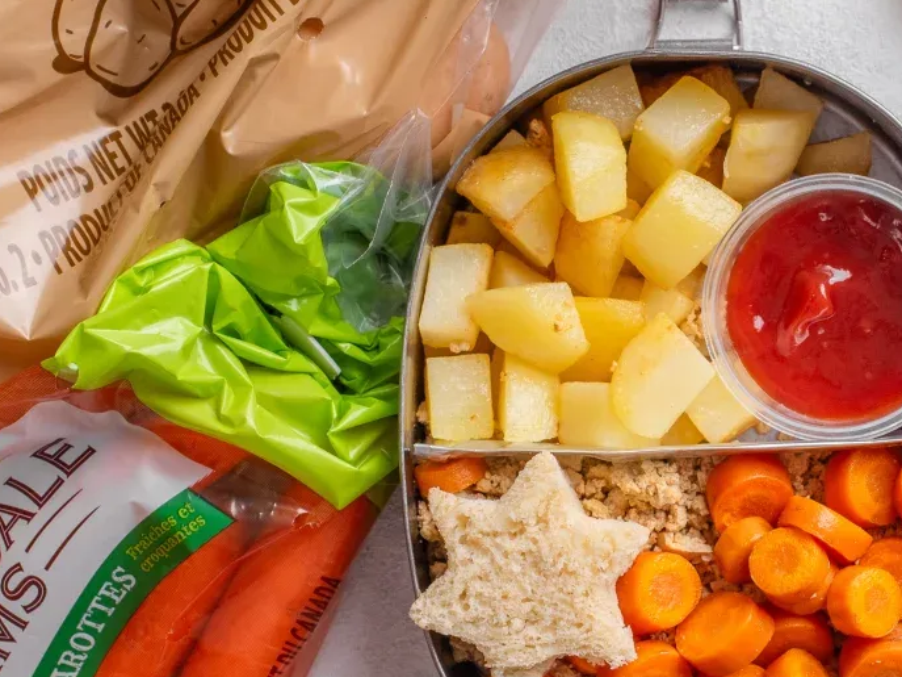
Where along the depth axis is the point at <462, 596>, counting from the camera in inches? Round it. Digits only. 15
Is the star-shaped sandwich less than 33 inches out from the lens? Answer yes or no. yes
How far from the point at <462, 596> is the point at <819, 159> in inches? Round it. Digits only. 5
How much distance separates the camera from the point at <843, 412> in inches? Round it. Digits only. 15
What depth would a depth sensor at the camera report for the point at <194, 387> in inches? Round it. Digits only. 15
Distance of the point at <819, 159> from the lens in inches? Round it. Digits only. 16
